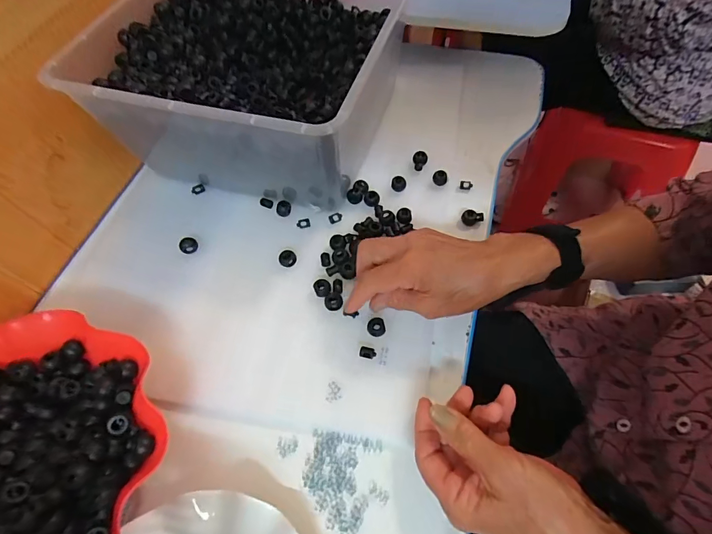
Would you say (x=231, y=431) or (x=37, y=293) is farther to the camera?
(x=37, y=293)

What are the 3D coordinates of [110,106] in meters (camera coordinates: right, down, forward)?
(-0.223, -0.147, 0.387)

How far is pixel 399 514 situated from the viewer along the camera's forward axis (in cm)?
31.3

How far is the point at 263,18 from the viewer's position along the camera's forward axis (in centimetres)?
51.0

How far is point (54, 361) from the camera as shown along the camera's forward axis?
0.356m

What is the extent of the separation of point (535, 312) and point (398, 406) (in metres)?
0.250

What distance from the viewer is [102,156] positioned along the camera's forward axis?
491mm

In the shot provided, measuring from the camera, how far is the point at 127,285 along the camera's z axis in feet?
1.401

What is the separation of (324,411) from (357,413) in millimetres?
29

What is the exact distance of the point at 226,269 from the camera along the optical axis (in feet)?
1.436

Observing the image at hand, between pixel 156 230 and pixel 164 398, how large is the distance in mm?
182

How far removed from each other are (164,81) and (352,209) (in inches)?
8.96

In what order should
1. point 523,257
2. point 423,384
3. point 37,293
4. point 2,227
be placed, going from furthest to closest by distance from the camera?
point 37,293, point 2,227, point 423,384, point 523,257

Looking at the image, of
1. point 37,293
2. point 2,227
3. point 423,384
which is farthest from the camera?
point 37,293

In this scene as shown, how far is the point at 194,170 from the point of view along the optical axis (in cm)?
48.0

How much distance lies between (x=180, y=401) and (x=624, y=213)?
43.2 centimetres

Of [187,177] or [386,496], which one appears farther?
[187,177]

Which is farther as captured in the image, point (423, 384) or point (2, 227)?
point (2, 227)

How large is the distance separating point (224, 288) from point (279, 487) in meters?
0.200

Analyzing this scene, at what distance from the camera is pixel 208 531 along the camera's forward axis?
1.021 ft

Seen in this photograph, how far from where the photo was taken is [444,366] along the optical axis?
0.363 m

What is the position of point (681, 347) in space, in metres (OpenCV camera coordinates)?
(0.264, 0.066, 0.305)

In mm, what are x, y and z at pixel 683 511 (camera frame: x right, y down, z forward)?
(240, 179, 275)
